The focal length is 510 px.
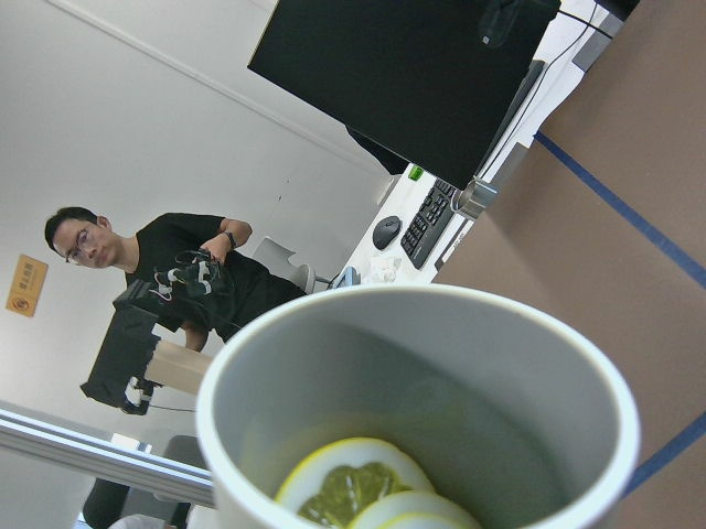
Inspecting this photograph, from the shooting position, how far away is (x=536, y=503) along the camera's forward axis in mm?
131

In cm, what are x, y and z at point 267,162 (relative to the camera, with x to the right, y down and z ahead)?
(-44.2, -51.0, 259.1)

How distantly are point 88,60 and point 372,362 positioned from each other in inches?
104.57

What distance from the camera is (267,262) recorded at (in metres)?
2.14

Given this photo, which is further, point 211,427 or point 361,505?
point 361,505

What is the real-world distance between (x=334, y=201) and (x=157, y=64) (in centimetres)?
106.2

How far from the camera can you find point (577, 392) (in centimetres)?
11.8

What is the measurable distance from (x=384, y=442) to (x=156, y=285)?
4.872 feet

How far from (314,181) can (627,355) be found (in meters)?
2.36

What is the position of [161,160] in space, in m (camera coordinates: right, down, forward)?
(-0.960, -0.511, 2.541)

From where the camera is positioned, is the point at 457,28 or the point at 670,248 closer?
the point at 670,248

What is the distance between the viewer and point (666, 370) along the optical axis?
1.152ft

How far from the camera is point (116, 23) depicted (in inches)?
88.67

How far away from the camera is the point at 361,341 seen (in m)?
0.14

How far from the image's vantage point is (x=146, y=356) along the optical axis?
60.15 inches

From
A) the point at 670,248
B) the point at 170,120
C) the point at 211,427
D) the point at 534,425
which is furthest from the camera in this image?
the point at 170,120

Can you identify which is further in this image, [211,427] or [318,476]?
[318,476]

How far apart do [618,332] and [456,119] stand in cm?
35.6

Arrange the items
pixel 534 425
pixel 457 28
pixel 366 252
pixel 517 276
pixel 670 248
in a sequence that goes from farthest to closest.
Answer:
pixel 366 252
pixel 457 28
pixel 517 276
pixel 670 248
pixel 534 425

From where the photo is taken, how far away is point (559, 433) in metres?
0.12

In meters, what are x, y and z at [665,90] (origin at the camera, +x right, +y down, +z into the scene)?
(0.283, -0.157, 0.463)

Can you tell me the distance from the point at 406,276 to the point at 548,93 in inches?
17.23

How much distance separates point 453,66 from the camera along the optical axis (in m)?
0.64
